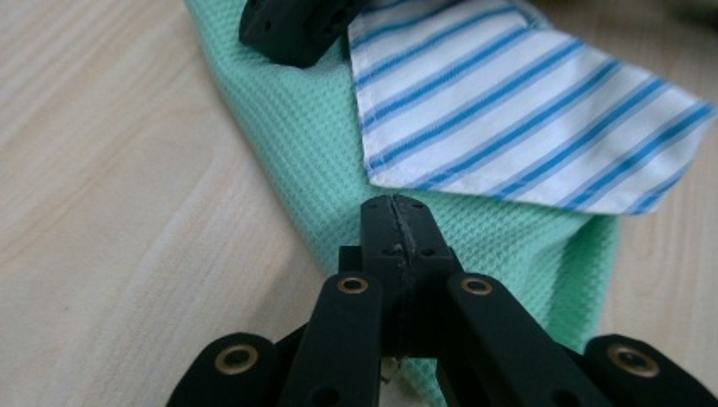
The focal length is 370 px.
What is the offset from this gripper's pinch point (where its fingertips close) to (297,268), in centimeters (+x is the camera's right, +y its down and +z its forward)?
(-3.0, 1.4, 0.5)

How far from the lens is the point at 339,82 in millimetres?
123

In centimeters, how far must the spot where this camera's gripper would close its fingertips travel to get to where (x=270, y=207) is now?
4.2

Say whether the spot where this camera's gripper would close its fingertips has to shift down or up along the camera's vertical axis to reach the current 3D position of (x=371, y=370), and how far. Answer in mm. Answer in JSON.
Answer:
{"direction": "down", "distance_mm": 17}

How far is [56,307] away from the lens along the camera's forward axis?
10.3 cm

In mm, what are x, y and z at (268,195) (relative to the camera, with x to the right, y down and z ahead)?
(-30, -2, 125)

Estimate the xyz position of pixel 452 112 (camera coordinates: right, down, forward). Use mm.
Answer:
(33, -31, 124)

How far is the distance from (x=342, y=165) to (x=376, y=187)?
1.1 cm

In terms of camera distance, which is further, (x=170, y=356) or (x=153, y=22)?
(x=153, y=22)

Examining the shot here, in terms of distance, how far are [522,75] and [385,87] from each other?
49 mm

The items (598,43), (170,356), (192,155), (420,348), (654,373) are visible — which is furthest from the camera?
(598,43)

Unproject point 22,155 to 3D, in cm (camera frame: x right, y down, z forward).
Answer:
(-10.8, -1.5, 11.8)

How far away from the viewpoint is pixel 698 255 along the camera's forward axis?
0.141m

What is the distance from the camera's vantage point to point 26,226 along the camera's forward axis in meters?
0.110

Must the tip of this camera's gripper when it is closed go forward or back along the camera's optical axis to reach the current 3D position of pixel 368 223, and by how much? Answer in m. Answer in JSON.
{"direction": "back", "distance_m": 0.025}

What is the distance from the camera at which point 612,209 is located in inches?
4.53

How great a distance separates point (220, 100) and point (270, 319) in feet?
0.265

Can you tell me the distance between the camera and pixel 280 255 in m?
0.118

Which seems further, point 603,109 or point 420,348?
point 603,109

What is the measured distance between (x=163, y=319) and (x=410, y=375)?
0.072m

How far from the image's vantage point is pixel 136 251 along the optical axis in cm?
11.2

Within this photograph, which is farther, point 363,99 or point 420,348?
point 363,99

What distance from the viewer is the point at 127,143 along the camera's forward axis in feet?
0.408

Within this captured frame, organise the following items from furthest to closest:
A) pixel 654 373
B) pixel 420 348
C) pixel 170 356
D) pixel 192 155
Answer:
pixel 192 155 → pixel 170 356 → pixel 420 348 → pixel 654 373

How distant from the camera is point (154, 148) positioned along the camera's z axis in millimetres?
125

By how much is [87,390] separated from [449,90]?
14.0 cm

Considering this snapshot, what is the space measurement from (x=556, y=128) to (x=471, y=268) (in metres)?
0.064
